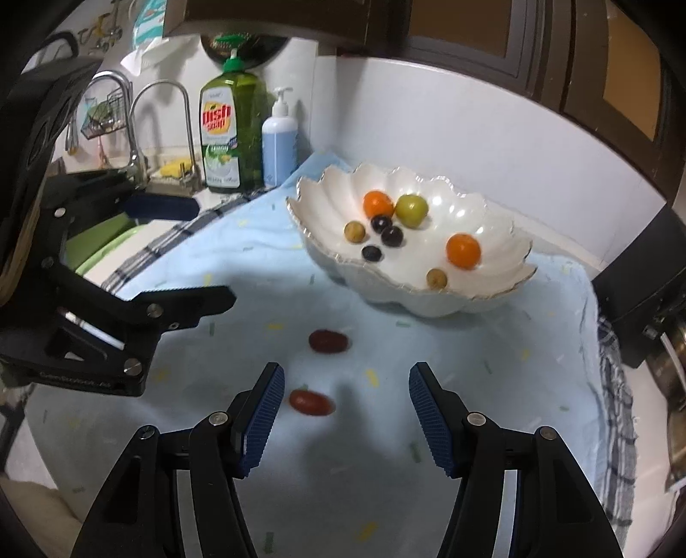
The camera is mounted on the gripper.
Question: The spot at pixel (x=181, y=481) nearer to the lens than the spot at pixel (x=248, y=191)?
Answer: yes

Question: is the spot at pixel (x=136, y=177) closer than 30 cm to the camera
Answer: no

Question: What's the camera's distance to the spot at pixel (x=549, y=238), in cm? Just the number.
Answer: 34

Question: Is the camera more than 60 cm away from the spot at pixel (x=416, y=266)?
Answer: no

